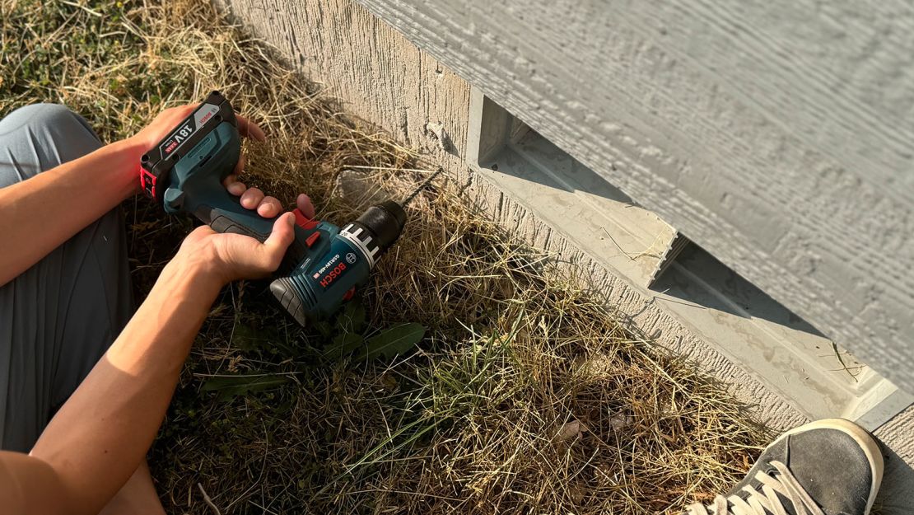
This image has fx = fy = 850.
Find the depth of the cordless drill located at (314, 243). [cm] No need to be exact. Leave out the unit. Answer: 65
